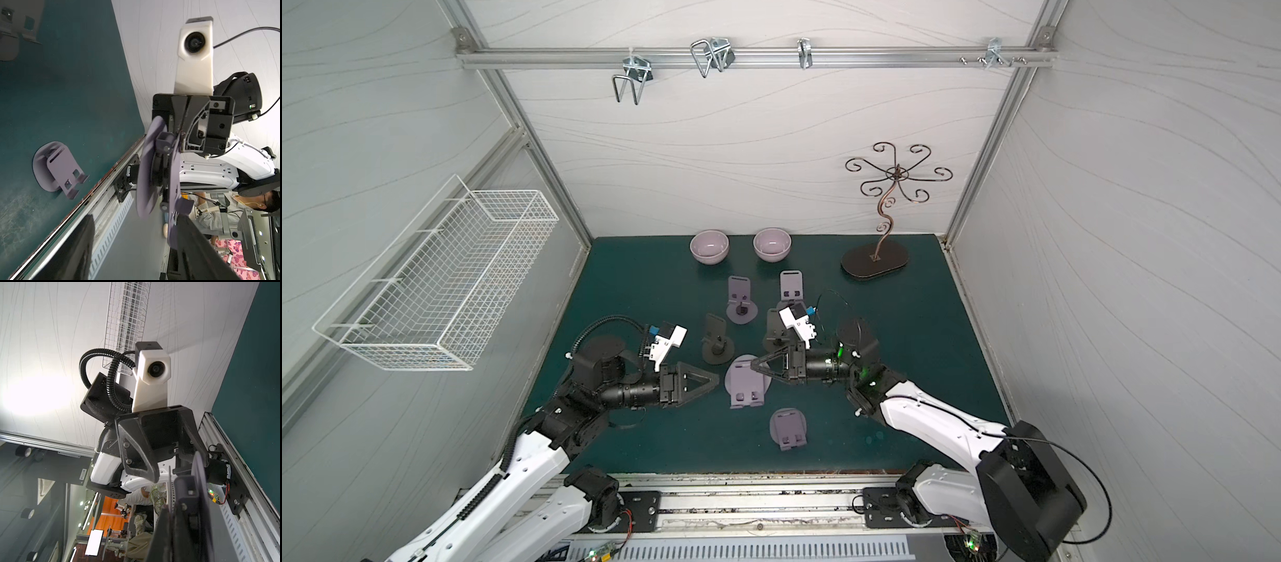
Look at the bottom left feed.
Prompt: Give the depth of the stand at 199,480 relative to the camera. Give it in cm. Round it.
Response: It's about 9 centimetres away.

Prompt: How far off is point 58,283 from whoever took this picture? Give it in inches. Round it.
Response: It's about 23 inches away.

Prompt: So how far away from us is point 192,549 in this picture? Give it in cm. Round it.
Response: That's 6 centimetres.

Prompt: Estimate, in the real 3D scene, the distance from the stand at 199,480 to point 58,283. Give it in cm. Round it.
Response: approx 72 centimetres

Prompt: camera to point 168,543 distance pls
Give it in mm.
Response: I'd estimate 62 millimetres.

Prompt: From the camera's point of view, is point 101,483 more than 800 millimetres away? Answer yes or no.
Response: No

